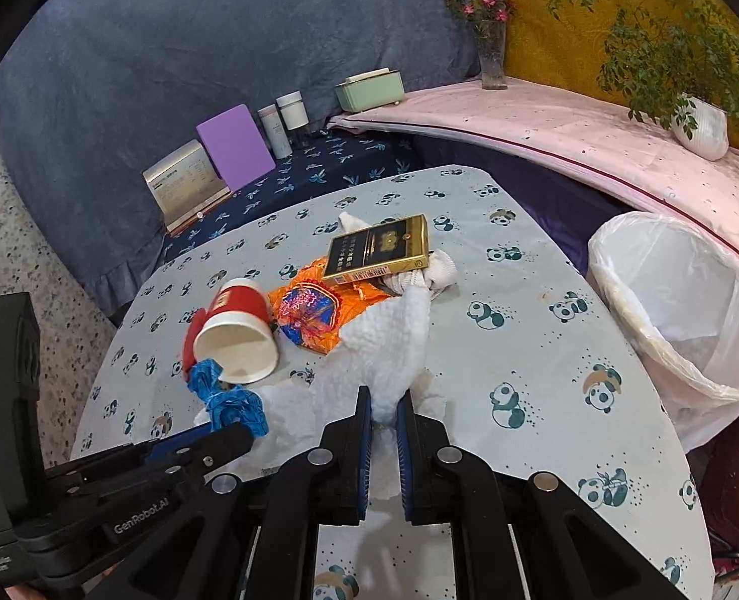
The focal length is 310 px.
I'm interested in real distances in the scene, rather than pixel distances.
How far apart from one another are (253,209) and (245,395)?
0.577m

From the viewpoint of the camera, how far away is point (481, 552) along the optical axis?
42mm

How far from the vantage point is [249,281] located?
0.296 m

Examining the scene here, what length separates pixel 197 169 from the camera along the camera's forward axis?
0.802 meters

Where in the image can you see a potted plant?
[699,122]

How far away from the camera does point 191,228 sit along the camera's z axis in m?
0.717

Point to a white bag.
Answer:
(684, 303)

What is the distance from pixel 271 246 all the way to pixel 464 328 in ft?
0.991

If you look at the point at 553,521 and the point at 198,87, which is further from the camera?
the point at 198,87

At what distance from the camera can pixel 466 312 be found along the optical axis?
0.245m

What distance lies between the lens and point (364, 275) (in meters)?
0.260

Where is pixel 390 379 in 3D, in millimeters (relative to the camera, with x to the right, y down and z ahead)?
(7, 28, 109)

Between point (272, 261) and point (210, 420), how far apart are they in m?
0.262

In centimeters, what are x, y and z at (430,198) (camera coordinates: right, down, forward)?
(8.1, -13.8, 39.8)

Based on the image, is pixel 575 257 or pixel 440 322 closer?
pixel 440 322

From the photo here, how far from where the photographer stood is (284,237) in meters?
0.431

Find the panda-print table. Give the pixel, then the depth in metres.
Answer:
(533, 333), 0.212 metres

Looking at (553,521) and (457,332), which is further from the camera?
(457,332)

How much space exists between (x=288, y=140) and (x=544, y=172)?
0.792 m

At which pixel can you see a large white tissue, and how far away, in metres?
(387, 344), 0.117 metres

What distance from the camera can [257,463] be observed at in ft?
0.650
